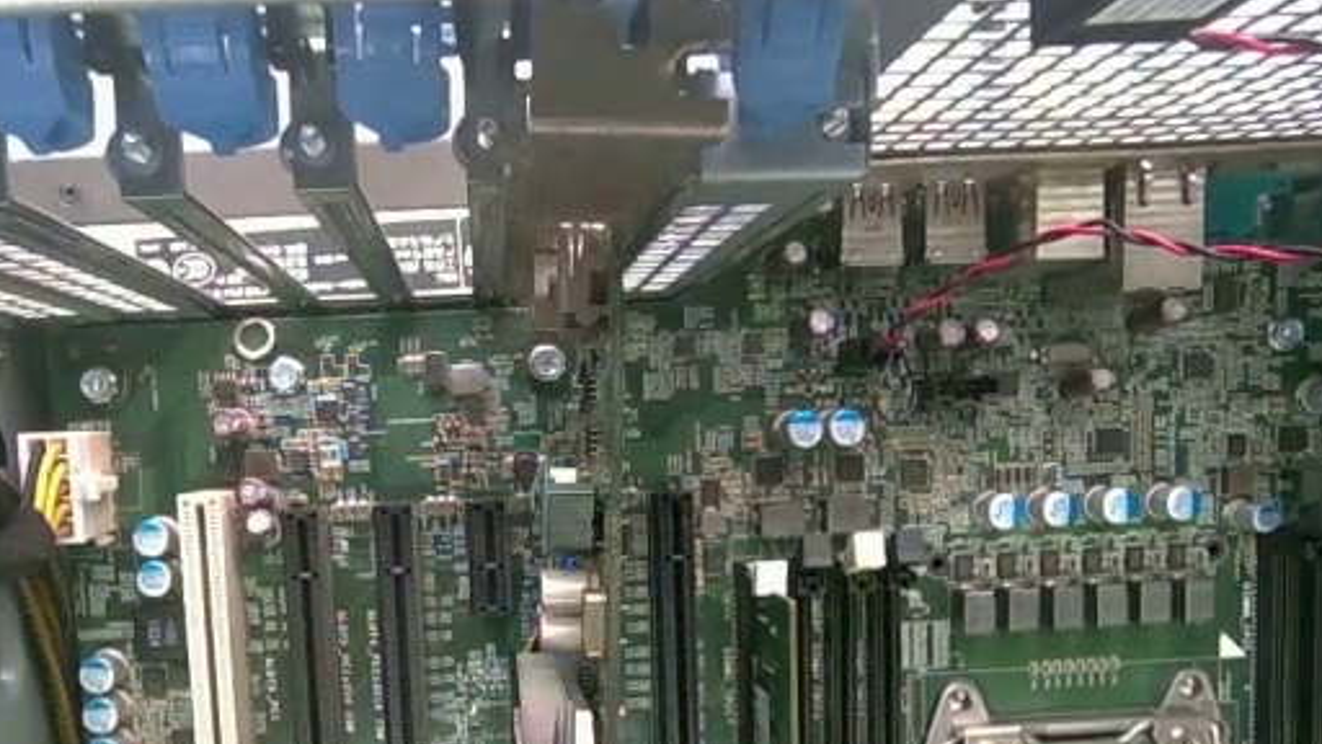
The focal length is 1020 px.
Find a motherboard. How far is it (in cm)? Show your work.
Location: (902, 590)
Edge pixels: (78, 606), (1257, 665)
Apparent size = √((1257 − 78)² + (665 − 606)²) = 1180 px
Actual size ≈ 27.5 cm
Depth = focal length × actual size ÷ apparent size = 1020 × 27.5 ÷ 1180 = 23.8 cm
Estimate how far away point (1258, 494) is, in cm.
23.4
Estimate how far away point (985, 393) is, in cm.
22.7
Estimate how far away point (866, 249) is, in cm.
21.4
